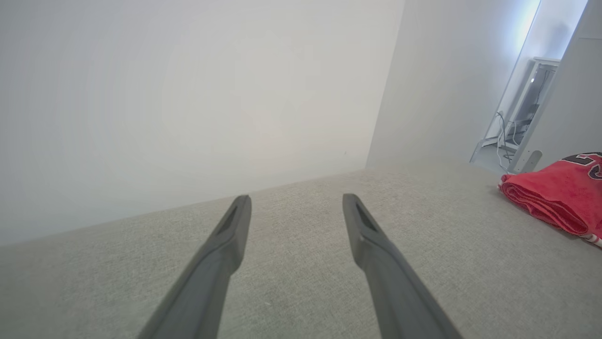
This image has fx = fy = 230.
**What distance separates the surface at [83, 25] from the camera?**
Roughly 29.2 centimetres.

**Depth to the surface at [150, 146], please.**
Depth: 40.4 centimetres.

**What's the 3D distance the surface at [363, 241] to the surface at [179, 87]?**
It comes to 42.0 centimetres.

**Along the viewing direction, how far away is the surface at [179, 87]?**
Around 39.2 centimetres.

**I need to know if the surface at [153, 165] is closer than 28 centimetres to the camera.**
No

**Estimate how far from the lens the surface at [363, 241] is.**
I'd say 7.5 centimetres.

